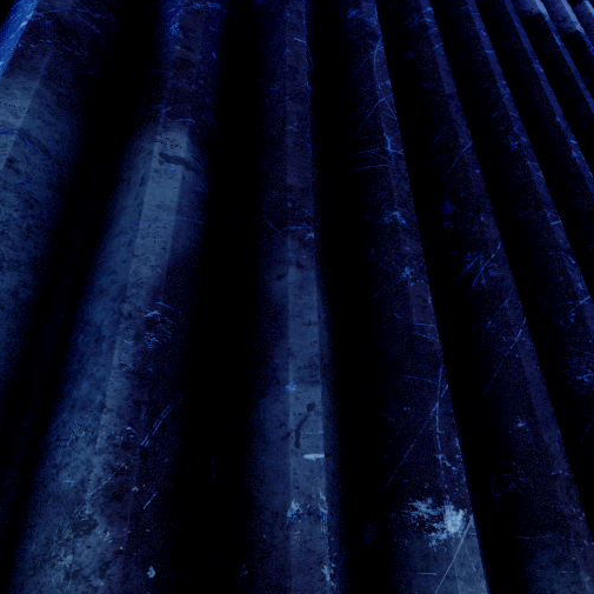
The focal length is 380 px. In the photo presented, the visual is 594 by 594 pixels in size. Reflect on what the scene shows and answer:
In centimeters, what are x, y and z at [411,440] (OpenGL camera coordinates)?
(39, -49, -126)

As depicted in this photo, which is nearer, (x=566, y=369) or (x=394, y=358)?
(x=394, y=358)

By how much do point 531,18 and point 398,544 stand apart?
4546 millimetres

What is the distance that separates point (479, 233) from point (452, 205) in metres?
0.22

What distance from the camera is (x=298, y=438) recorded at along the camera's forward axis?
1.09 meters

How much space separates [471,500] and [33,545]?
124 centimetres

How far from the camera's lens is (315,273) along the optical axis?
1373 mm

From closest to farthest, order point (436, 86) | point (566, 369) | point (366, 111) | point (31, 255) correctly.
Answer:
point (31, 255), point (566, 369), point (366, 111), point (436, 86)

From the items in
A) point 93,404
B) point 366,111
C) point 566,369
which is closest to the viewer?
point 93,404

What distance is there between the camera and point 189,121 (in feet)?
4.87

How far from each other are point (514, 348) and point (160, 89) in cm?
179

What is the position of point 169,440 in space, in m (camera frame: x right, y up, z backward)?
(-0.35, -0.40, -1.04)

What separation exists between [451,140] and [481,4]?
2314 mm

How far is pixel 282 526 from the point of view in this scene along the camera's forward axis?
0.99m

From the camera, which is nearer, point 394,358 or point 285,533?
point 285,533

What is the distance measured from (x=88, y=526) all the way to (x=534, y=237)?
90.3 inches

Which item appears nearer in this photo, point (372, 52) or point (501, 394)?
point (501, 394)

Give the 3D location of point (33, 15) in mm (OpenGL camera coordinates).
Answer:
(-984, 1050, -1446)

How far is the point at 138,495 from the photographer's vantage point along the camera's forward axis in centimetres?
91

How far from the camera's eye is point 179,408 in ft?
3.59

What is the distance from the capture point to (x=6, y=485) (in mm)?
945

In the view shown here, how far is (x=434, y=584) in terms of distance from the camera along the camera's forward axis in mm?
1079

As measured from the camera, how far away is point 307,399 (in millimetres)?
1150
